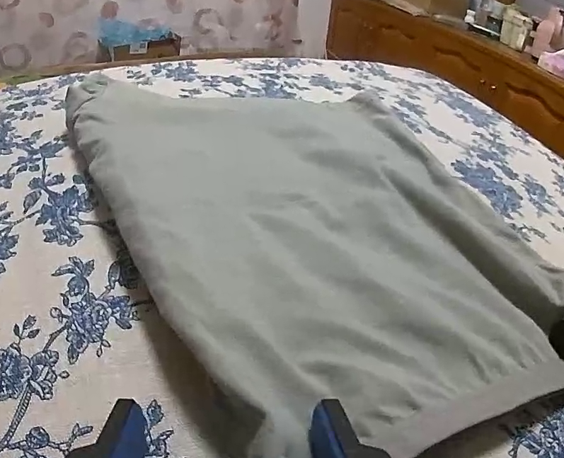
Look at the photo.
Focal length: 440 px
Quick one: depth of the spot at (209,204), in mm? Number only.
201
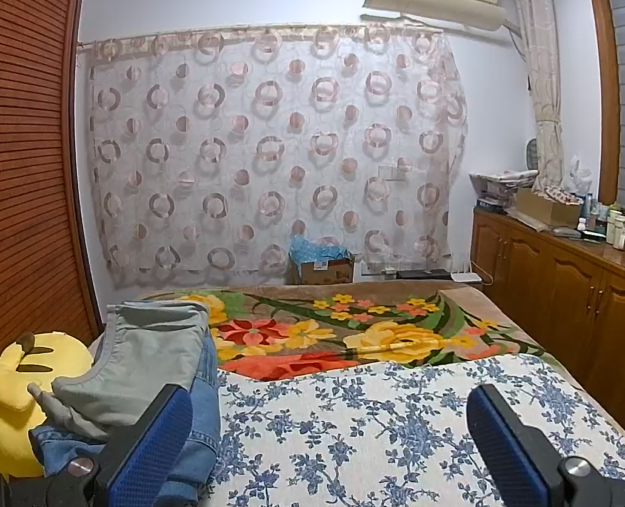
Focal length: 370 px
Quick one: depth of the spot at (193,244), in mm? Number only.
2142
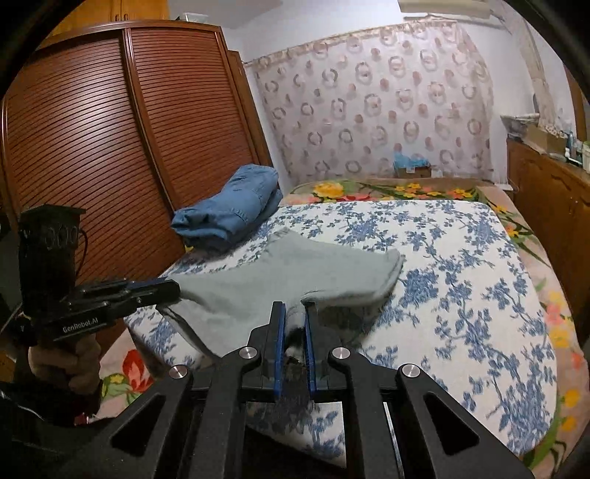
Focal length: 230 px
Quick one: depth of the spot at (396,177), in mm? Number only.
1889
